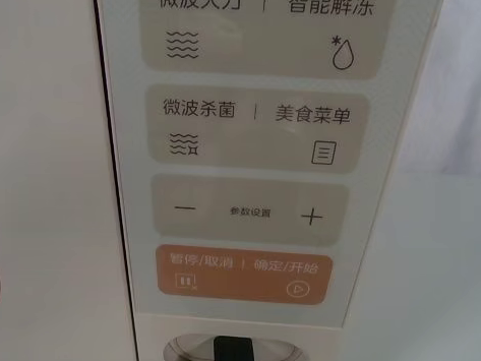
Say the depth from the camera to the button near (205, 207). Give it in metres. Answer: It's 0.124 metres away.
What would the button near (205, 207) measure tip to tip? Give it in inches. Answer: Around 2.3 inches long.
